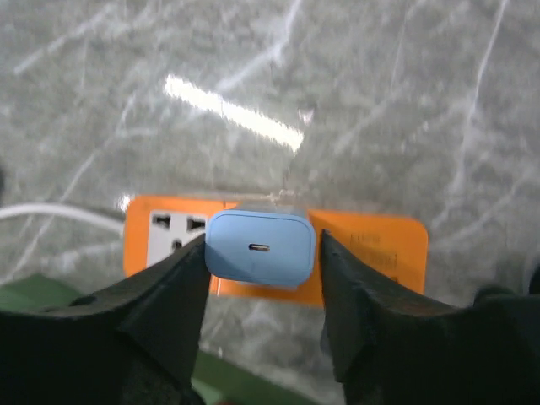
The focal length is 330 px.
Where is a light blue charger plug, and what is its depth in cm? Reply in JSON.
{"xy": [259, 245], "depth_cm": 13.2}
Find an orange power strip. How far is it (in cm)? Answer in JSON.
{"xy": [391, 244], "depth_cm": 16.4}
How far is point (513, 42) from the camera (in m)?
0.176
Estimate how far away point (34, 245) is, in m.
0.228
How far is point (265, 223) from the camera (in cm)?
13.1
